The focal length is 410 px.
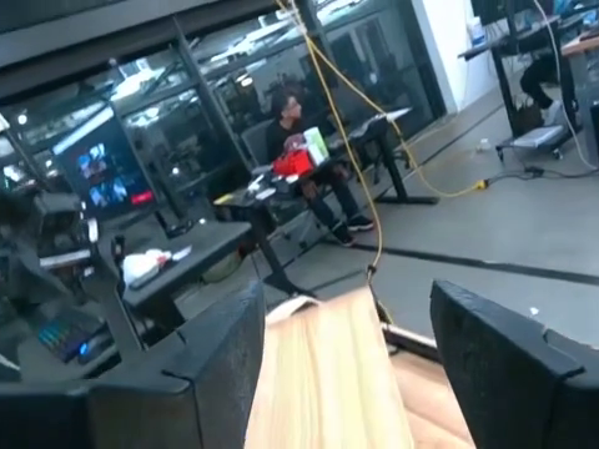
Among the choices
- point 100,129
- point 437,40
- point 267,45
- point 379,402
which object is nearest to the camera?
point 379,402

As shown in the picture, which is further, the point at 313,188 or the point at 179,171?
the point at 179,171

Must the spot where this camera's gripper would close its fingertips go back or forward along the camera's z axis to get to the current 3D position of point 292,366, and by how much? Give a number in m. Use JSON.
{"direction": "forward", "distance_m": 0.482}

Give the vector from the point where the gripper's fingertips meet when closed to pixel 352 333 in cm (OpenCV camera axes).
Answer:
(6.4, 14.3, 48.5)

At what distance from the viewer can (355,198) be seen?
3.491 m

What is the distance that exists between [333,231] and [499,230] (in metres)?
1.280

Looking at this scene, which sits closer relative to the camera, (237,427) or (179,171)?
(237,427)

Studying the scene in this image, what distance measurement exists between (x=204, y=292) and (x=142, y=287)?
7.604ft

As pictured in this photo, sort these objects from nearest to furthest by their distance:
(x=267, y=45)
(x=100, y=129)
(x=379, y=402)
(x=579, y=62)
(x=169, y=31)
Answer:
(x=379, y=402) → (x=100, y=129) → (x=579, y=62) → (x=169, y=31) → (x=267, y=45)

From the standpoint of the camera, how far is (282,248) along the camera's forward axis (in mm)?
3533

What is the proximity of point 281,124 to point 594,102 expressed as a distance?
213.6 cm

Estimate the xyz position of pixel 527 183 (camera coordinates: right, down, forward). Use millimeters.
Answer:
(1629, -290, 2804)

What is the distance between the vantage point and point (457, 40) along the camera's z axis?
490.6cm

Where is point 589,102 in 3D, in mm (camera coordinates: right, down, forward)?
(1745, -732, 2330)

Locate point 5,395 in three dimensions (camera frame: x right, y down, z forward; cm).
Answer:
(-2.6, 1.5, 3.6)

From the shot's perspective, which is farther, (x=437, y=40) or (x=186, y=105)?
(x=437, y=40)

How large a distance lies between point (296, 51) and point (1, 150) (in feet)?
8.698

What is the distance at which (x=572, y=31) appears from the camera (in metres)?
2.607

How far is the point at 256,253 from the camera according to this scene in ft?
12.131

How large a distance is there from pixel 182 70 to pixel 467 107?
3.621m

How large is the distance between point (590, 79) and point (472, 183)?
1028mm

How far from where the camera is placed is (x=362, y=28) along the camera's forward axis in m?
4.564

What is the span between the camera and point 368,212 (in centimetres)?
345.5

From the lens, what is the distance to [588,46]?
2.293 m

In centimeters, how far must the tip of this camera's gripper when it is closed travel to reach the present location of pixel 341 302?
58.2

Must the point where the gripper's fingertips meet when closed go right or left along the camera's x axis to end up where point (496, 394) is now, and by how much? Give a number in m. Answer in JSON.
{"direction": "right", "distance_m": 0.022}

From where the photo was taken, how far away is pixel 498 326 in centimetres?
7.5
